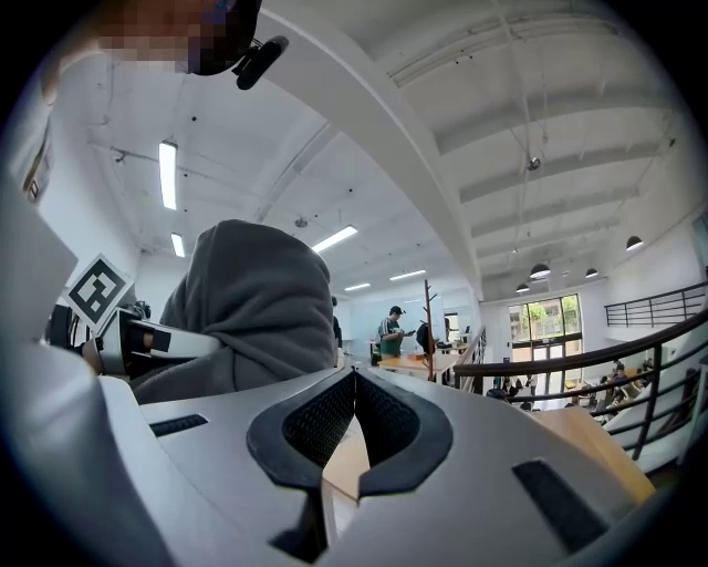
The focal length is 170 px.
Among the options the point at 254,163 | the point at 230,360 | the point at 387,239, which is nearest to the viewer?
the point at 230,360

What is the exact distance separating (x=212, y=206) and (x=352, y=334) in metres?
5.968

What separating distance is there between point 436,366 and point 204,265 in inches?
94.00

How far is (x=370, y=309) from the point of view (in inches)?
253.72

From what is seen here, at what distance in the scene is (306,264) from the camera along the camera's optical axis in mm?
216

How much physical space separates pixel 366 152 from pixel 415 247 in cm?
455.7

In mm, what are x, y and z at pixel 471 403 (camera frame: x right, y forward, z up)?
(53, 58, -55)

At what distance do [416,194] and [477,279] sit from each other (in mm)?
3213

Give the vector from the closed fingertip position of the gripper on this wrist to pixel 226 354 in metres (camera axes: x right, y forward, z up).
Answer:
(-0.129, 0.033, -0.020)

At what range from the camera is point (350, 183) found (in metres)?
2.528

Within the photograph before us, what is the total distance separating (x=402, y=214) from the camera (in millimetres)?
3386

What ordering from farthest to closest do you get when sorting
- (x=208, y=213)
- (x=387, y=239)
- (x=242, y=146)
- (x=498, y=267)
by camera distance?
(x=498, y=267), (x=387, y=239), (x=208, y=213), (x=242, y=146)

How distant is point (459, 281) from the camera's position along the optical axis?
5173mm

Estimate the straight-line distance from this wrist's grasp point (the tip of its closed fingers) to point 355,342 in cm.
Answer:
666.5

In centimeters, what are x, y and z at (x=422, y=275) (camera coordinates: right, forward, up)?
(238.6, 580.6, 33.6)

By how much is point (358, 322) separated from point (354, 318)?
0.267 meters

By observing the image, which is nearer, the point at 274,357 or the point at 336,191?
the point at 274,357

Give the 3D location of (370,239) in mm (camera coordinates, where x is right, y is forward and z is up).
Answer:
(371, 4409, 1211)

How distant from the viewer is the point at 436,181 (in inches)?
35.45

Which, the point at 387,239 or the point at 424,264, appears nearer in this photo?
the point at 387,239

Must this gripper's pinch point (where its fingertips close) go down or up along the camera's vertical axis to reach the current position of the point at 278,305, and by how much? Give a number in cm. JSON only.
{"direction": "up", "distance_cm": 3.0}

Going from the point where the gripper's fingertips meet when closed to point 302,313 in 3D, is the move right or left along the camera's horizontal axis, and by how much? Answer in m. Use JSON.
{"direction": "left", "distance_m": 0.056}

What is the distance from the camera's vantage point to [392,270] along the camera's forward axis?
6.279m

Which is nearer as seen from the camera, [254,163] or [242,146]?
[242,146]

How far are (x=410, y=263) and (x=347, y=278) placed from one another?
2728mm

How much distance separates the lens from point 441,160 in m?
2.052

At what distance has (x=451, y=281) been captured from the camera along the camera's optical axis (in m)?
5.285
